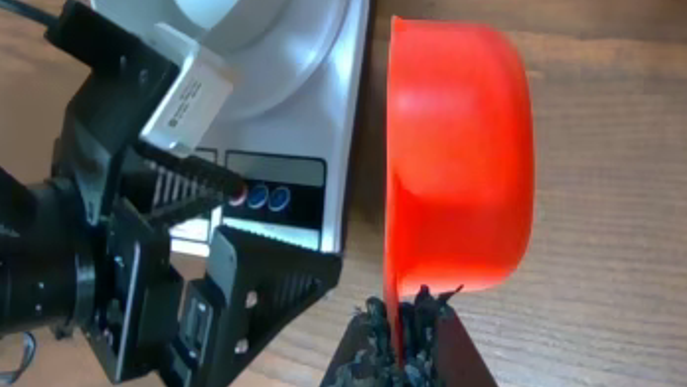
Say the depth of the spot at pixel column 293, row 117.
Options: 35.7 cm | 18.0 cm | 71.1 cm
35.7 cm
Less than 20 cm from the camera: is that where the spot at pixel column 194, row 188 is?
Options: No | Yes
No
The spot at pixel column 581, row 34 is less than 66 cm from camera, true?
Options: No | Yes
Yes
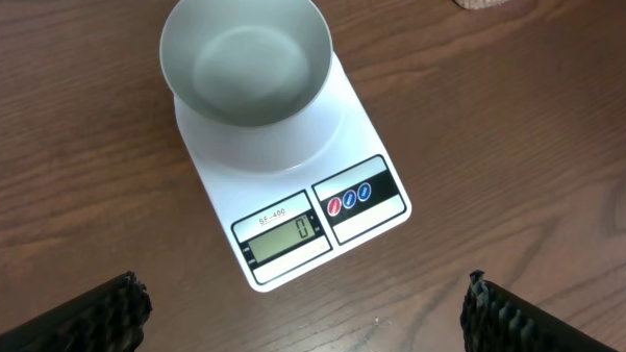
Say the depth of the spot at pixel column 260, row 256.
Options: 90.7 cm | 49.7 cm | 27.2 cm
27.2 cm
Less than 20 cm from the camera: is that where the spot at pixel column 42, row 97 is?
Options: No | Yes
No
The spot at pixel column 530, row 205 is less than 16 cm from camera, true?
Options: Yes | No
No
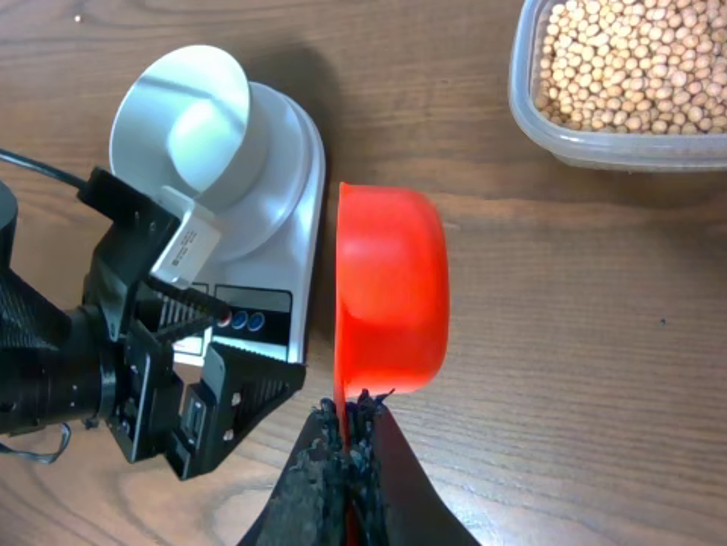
Say the depth of the spot at pixel column 206, row 143.
Options: 22.4 cm | 13.5 cm | 37.1 cm | 8.1 cm
37.1 cm
Less than 20 cm from the camera: is that where the spot at pixel column 717, row 211 is?
Options: No | Yes
No
The spot at pixel column 120, row 458 is less than 20 cm from camera, true?
Options: Yes | No
No
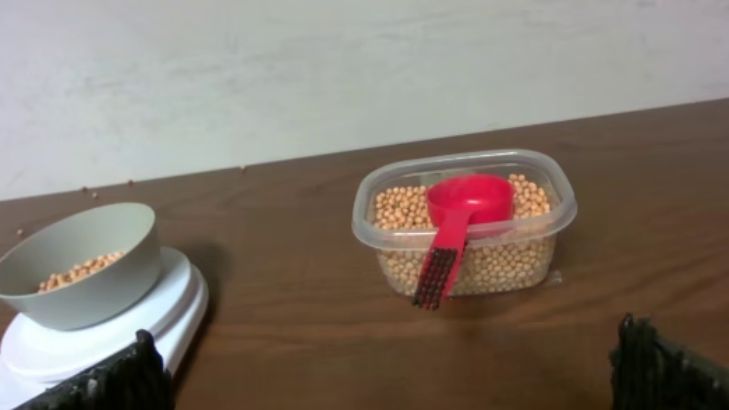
Say the depth of the spot at pixel column 600, row 4.
Options: 26.9 cm | 51.9 cm
51.9 cm
Less than 30 cm from the camera: is that where the spot at pixel column 602, row 34 is?
Options: No | Yes
No
The spot at pixel column 244, row 349 is less than 50 cm from camera, true?
Options: Yes | No
Yes
